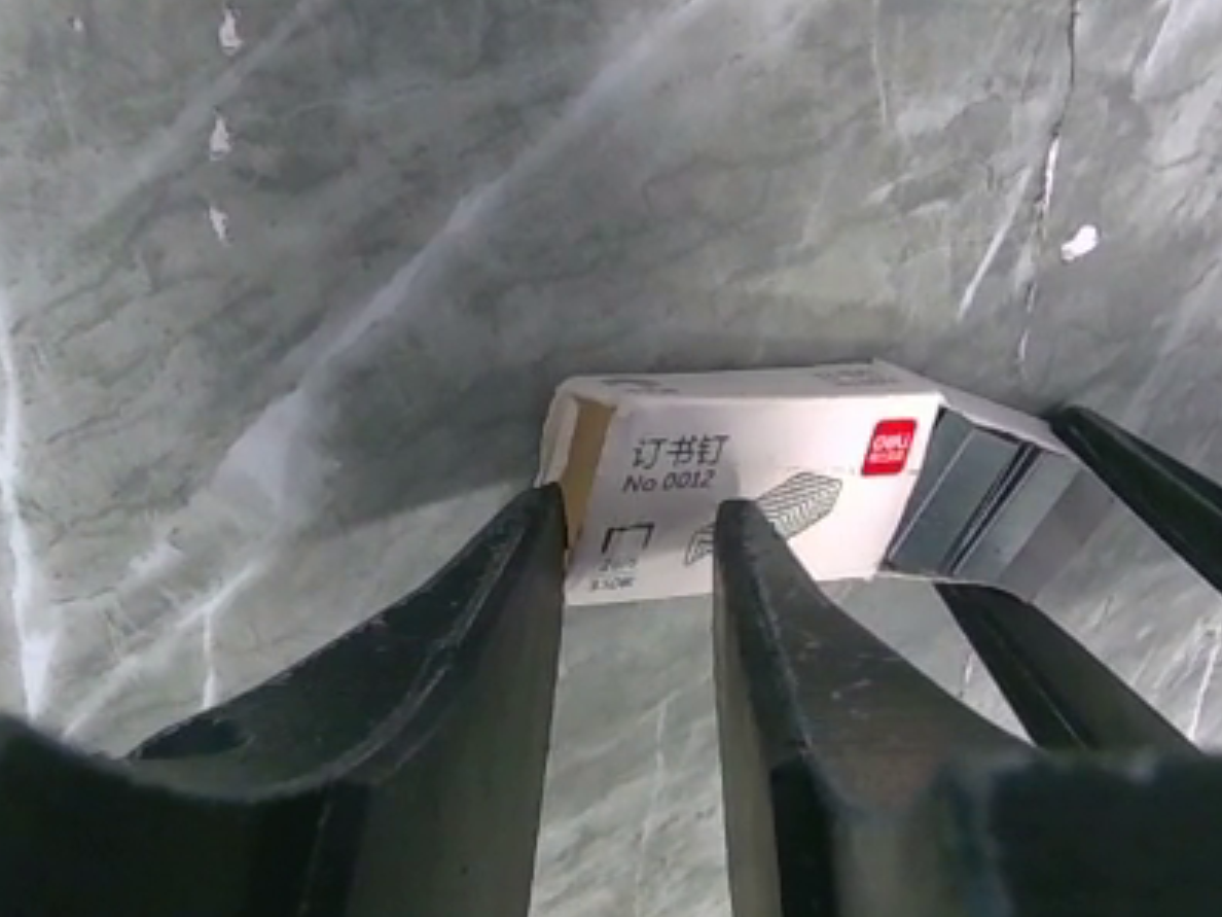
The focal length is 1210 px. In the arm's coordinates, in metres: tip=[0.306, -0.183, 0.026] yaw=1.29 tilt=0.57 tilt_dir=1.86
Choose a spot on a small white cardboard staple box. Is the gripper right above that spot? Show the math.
Small white cardboard staple box: pixel (810, 443)
Spot straight below the gripper: (632, 509)
Offset right in the image ~ 0.024 m
Offset up in the image ~ 0.003 m
Image right, in the arm's axes = (cos(yaw), sin(yaw)) = (cos(1.29), sin(1.29)) = (0.277, 0.961)
Image up, in the arm's axes = (-sin(yaw), cos(yaw)) = (-0.961, 0.277)
Move = offset right * image right + offset up * image up = 0.024 * (0.277, 0.961) + 0.003 * (-0.961, 0.277) = (0.004, 0.024) m
Goal = tip + move = (0.306, -0.183) + (0.004, 0.024) = (0.310, -0.159) m
Length of the move = sqrt(0.004**2 + 0.024**2) = 0.024 m
Lined up (within 0.02 m)? 0.024 >= 0.02, so no
